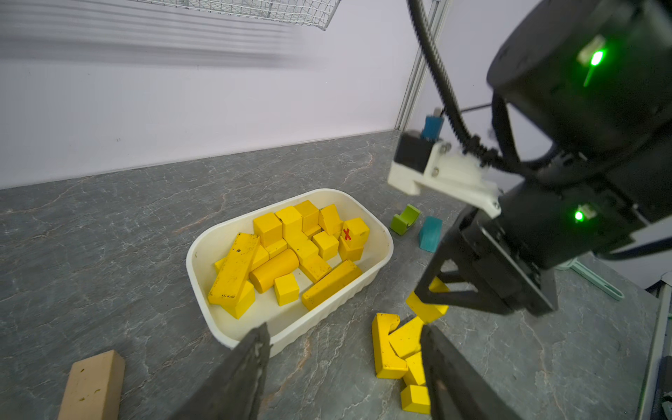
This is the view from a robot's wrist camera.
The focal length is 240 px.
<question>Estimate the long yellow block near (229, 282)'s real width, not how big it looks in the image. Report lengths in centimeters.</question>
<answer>The span of the long yellow block near (229, 282) from edge to edge is 3.3 centimeters.</answer>
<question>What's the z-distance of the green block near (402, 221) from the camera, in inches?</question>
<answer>The camera is separated from the green block near (402, 221) by 17.1 inches.</answer>
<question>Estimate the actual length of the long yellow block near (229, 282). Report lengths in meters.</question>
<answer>End to end, the long yellow block near (229, 282) spans about 0.090 meters.</answer>
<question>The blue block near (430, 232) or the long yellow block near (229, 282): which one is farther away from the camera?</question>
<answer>Between the blue block near (430, 232) and the long yellow block near (229, 282), the greater distance from the camera belongs to the blue block.</answer>
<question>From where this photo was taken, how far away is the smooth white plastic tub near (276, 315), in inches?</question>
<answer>The smooth white plastic tub near (276, 315) lies at roughly 11.7 inches from the camera.</answer>
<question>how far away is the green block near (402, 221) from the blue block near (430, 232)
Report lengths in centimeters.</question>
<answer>In the real scene, the blue block near (430, 232) and the green block near (402, 221) are separated by 5.2 centimeters, point to point.</answer>
